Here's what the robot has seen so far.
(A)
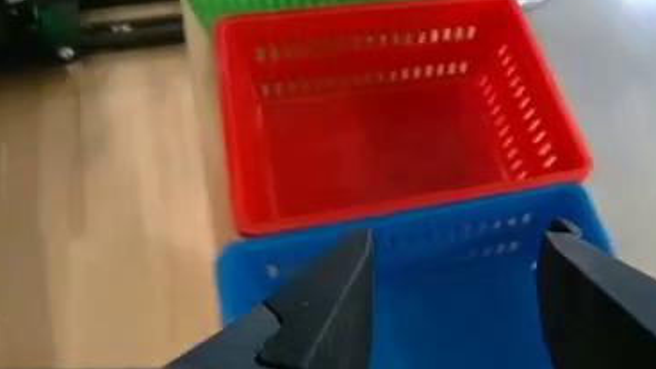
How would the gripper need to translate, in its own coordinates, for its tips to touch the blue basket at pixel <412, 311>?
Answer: 0.9 cm to the left, then 11.2 cm down, then 13.5 cm forward
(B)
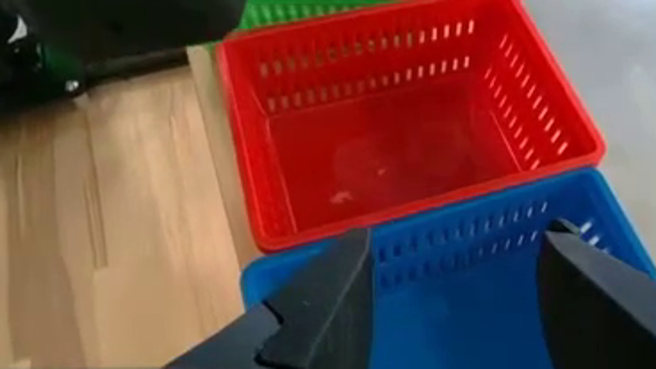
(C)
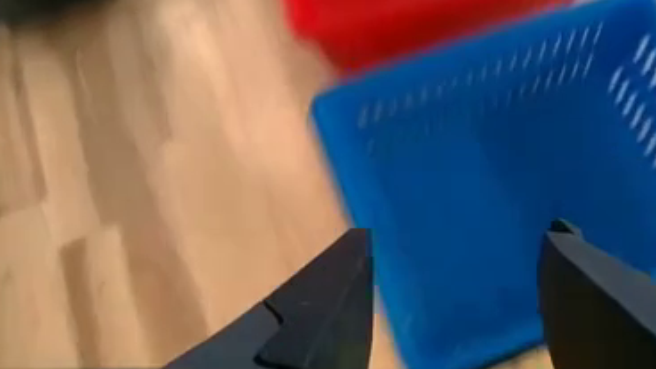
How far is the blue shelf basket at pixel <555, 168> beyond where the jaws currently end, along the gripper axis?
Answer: ~16.1 cm
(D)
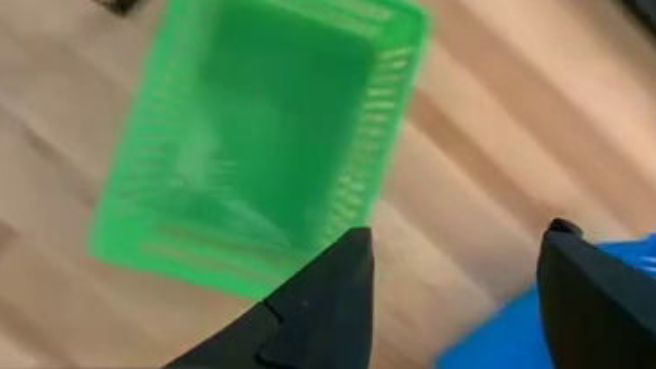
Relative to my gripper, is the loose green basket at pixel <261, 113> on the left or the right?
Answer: left
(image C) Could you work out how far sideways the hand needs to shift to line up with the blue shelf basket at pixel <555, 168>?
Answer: 5.9 cm to the right
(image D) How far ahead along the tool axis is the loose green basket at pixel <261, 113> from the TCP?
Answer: ~20.6 cm
